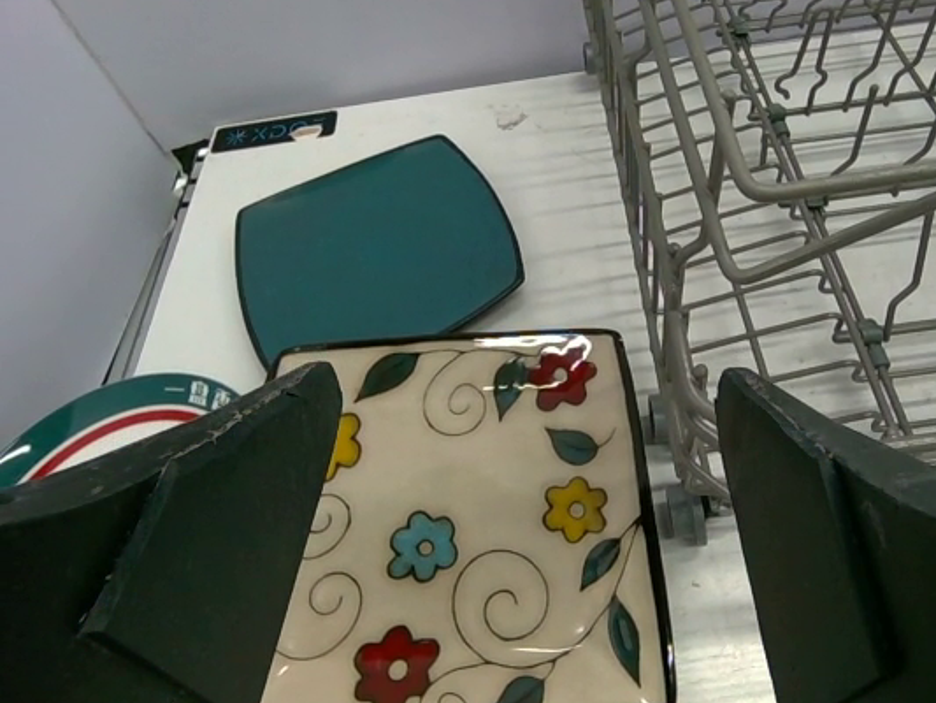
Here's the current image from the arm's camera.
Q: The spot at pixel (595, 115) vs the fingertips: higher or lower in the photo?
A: In the photo, the spot at pixel (595, 115) appears higher than the fingertips.
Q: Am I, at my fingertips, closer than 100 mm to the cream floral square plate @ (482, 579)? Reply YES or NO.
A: NO
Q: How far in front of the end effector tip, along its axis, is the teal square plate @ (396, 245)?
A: Roughly 25 cm ahead of the tips.
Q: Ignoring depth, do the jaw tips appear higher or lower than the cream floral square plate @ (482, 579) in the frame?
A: In the frame, the jaw tips appear higher than the cream floral square plate @ (482, 579).
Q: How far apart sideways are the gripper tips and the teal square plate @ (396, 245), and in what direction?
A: Close to 10 cm left.
